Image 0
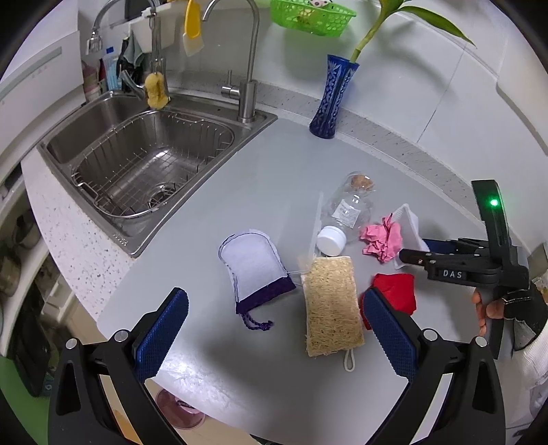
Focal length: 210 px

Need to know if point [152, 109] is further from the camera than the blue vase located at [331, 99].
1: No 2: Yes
2
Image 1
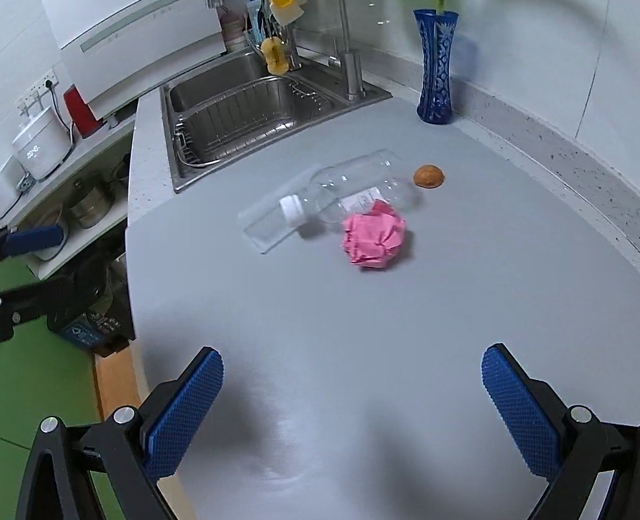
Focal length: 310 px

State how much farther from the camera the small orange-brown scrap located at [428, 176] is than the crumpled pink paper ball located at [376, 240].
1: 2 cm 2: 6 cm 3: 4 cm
2
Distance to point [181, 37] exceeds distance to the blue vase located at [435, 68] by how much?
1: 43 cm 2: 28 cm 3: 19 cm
1
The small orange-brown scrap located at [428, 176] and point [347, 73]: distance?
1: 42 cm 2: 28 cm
2
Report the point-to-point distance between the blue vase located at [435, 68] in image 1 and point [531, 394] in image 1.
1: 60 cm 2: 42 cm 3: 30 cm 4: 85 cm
2
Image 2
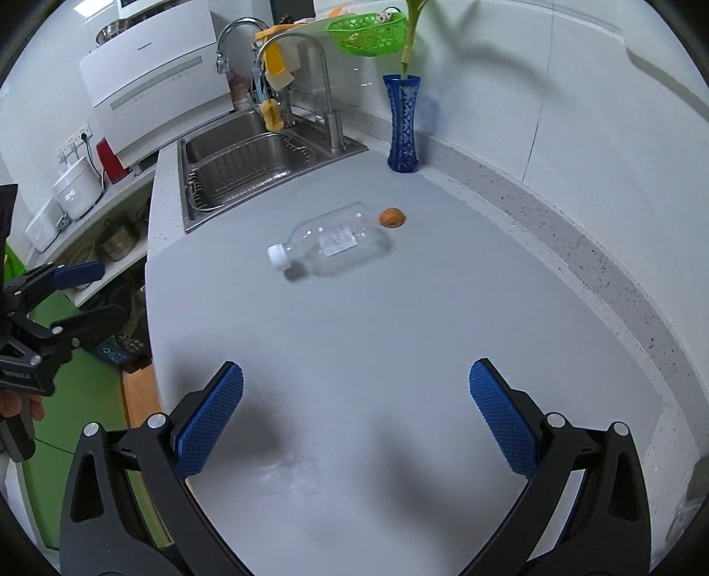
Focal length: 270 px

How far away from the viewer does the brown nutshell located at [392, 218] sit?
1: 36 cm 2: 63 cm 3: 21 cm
1
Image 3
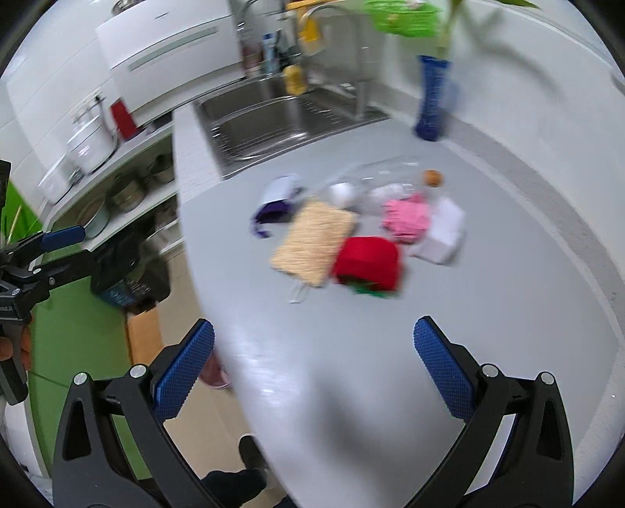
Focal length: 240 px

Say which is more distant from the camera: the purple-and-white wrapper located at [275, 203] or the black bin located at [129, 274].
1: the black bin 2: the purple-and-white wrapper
1
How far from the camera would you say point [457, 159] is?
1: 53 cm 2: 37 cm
2
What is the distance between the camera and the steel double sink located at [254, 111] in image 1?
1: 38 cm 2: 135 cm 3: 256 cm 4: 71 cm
4
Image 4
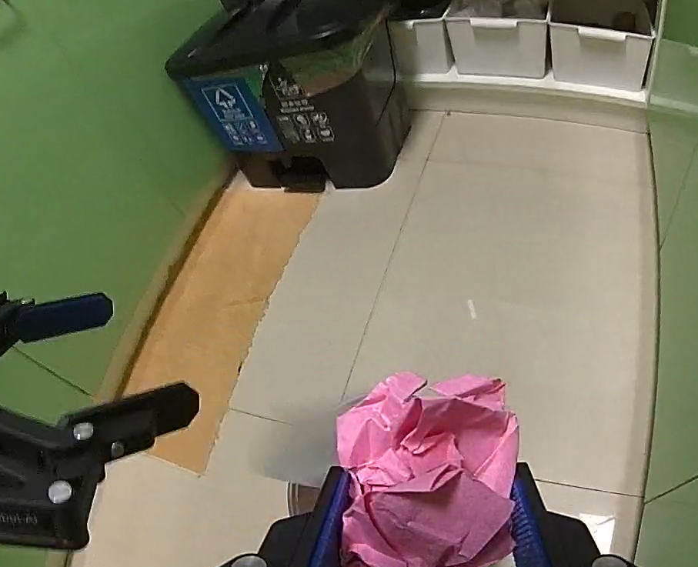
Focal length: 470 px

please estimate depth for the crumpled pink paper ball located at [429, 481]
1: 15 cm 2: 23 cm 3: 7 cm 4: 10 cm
4
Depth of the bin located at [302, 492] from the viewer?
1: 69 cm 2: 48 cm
2
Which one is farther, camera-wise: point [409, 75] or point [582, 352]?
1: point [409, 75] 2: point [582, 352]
1
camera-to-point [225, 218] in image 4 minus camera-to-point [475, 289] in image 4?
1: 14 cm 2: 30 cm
2
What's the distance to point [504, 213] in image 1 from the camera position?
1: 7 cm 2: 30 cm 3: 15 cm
2
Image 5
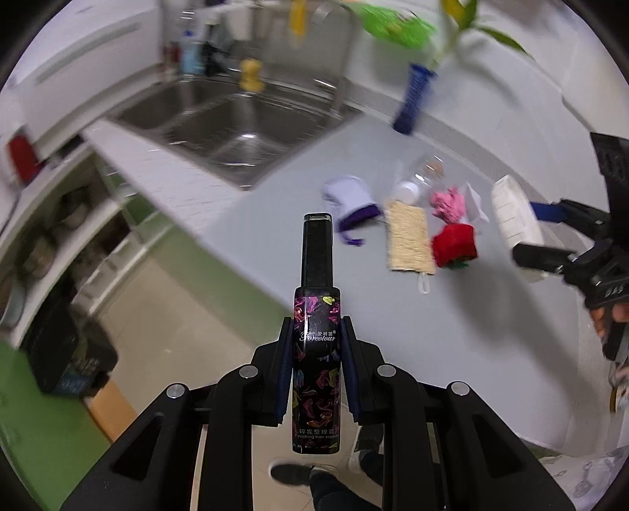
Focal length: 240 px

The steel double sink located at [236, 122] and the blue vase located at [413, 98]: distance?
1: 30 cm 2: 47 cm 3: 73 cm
2
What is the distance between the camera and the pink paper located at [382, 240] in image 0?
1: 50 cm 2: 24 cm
2
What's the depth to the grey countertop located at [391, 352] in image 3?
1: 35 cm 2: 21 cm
2
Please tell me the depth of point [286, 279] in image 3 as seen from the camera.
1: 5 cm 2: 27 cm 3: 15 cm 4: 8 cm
2
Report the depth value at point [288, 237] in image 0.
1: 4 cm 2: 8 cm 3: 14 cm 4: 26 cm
4
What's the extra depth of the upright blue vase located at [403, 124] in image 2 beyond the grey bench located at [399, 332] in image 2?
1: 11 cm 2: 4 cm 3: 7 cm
1
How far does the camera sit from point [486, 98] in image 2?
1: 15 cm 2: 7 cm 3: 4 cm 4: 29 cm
4
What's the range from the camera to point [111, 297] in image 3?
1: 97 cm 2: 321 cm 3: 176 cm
1
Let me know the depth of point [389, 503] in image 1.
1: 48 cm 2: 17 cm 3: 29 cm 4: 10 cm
2
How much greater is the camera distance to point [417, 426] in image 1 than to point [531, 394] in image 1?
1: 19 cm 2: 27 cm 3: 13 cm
3
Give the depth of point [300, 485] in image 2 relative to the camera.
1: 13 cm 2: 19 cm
2
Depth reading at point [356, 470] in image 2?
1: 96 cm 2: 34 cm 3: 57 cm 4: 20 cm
4
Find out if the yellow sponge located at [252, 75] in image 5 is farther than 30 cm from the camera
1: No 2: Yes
2
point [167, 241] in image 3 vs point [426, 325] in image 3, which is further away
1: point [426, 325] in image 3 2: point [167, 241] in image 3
2
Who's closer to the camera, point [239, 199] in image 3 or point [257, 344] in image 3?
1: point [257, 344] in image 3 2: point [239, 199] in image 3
1
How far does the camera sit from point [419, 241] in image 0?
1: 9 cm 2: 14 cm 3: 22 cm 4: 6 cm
3
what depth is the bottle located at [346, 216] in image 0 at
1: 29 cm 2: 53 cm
1
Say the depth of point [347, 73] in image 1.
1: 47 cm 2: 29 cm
1
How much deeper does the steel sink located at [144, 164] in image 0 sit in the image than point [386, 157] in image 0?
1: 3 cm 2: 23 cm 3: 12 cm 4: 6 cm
4
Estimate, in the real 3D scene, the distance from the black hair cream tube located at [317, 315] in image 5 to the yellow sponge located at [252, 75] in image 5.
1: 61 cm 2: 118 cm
1
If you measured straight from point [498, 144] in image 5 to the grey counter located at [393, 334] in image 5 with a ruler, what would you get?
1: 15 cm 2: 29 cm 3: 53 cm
3
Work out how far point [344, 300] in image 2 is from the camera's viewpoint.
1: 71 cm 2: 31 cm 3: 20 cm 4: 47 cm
2
